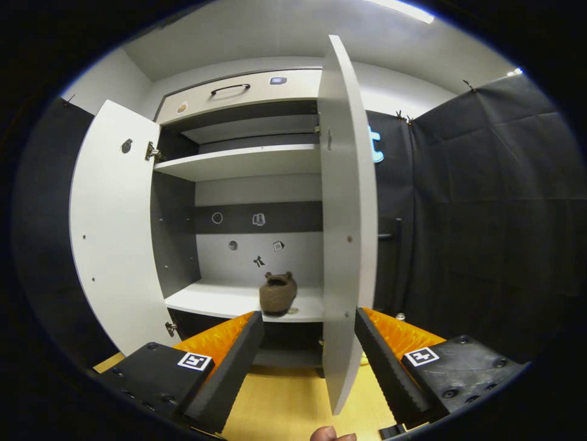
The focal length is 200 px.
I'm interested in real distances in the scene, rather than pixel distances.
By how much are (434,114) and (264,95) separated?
1030 mm

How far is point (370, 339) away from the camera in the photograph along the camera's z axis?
0.092m

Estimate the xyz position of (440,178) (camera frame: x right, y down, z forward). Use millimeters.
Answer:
(788, -265, 819)

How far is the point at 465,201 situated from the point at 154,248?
123.8 cm

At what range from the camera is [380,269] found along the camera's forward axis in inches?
40.57

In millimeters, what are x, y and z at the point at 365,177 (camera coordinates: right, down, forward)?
(61, -42, 156)

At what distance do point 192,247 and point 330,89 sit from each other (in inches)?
28.72

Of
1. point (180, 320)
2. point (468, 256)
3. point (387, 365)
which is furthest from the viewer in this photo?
point (468, 256)

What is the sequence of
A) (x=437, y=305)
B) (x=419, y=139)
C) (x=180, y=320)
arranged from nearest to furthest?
(x=180, y=320)
(x=437, y=305)
(x=419, y=139)

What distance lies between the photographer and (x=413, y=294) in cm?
99.0

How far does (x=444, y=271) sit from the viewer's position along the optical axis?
775 mm

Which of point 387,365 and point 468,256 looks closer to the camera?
point 387,365

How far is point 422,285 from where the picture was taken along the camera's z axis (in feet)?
3.047

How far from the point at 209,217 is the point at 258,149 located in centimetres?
42.4

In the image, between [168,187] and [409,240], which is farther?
[409,240]

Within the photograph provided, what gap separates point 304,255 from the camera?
709mm

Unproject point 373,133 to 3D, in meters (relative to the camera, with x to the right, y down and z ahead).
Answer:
(0.486, -0.614, 1.037)

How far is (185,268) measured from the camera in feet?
2.049

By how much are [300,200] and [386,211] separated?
59.5 cm

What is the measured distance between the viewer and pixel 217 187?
72.4 centimetres

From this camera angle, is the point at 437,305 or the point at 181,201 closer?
the point at 181,201

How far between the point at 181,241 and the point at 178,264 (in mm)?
94

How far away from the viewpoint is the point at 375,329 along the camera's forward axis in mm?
96
